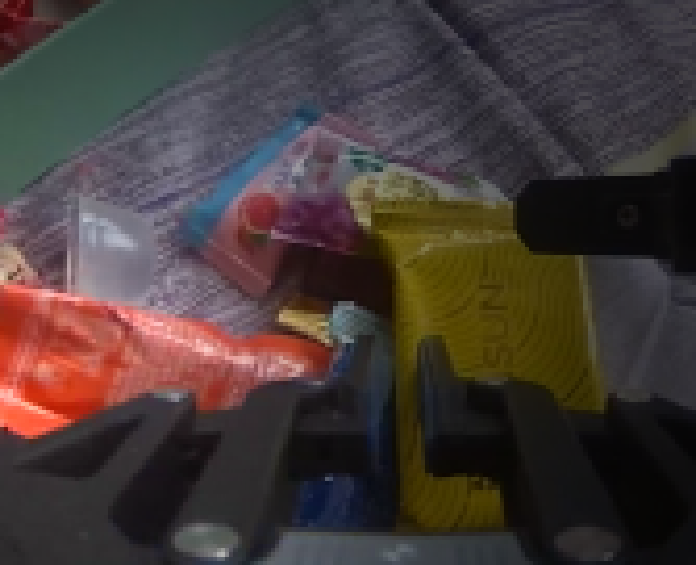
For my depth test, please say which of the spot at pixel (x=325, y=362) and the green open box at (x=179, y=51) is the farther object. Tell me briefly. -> That would be the green open box at (x=179, y=51).
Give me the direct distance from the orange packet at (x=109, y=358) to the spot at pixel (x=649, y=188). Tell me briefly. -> I'd say 14.3 centimeters.
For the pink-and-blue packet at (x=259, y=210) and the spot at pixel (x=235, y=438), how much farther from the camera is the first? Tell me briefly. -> Around 13.6 centimeters, I think.
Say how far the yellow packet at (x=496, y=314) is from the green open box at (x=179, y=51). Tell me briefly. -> Around 16.7 centimeters.
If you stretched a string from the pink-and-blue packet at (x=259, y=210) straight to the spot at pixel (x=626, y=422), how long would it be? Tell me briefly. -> About 15.8 centimeters.
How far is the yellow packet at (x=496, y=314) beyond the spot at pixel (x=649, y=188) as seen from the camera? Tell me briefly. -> Close to 5.8 centimeters.
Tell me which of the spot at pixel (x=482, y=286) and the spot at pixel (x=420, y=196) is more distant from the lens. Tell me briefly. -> It's the spot at pixel (x=420, y=196).
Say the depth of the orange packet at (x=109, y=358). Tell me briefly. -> The orange packet at (x=109, y=358) sits about 17.3 centimeters away.
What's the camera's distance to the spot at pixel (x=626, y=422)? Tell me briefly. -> About 8.7 centimeters from the camera.
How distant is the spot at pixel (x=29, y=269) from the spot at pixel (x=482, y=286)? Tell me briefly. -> It comes to 15.4 centimeters.
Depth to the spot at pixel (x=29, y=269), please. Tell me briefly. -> 21.3 centimeters from the camera.
